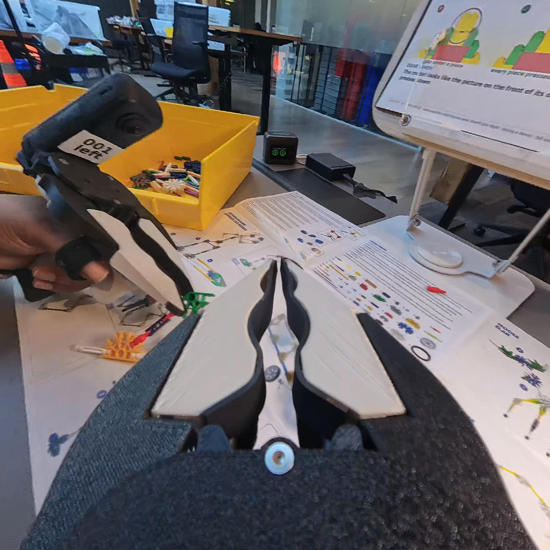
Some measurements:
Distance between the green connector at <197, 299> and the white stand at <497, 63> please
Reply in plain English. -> distance from the green connector at <197, 299> to the white stand at <497, 63> is roughly 36.7 cm
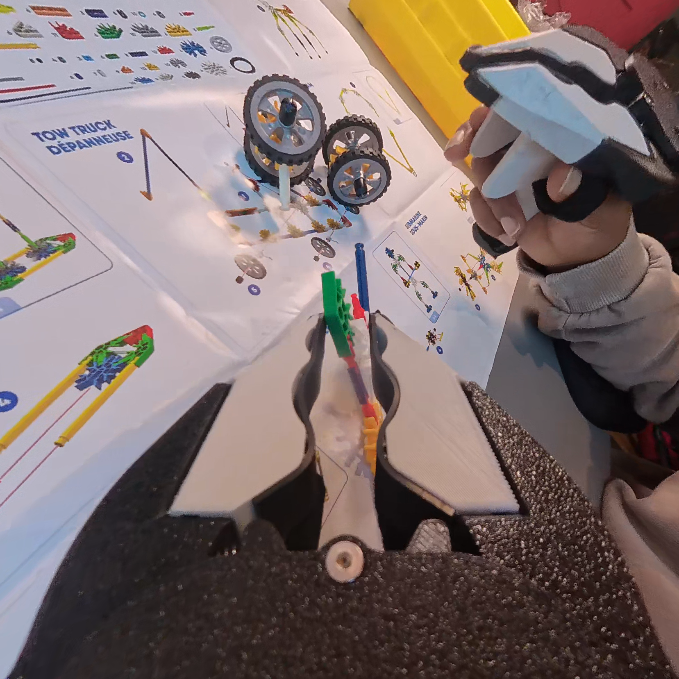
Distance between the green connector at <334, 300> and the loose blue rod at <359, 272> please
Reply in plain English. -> distance from the green connector at <334, 300> to the loose blue rod at <359, 272> is roughly 8.4 cm
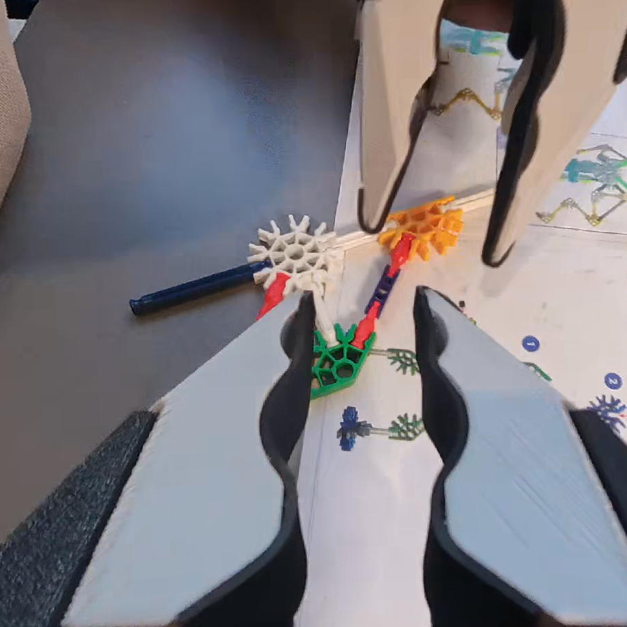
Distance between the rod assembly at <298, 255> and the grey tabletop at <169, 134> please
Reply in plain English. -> distance from the rod assembly at <298, 255> to the grey tabletop at <169, 134> is roughly 8.6 cm
